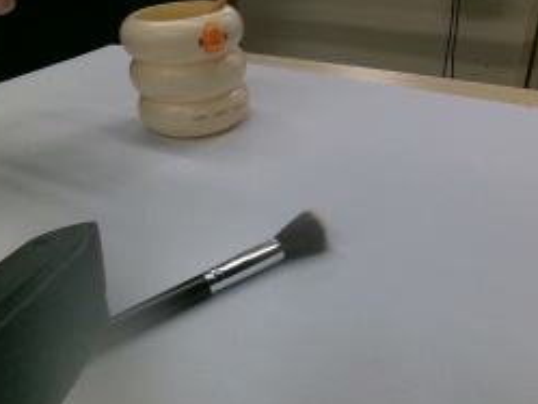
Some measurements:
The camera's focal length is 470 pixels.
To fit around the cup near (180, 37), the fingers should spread 96 millimetres.
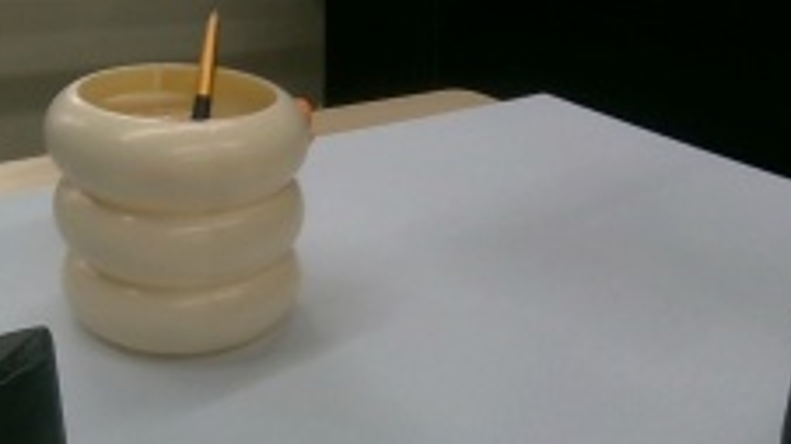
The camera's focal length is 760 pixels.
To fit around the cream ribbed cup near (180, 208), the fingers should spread 97 millimetres.
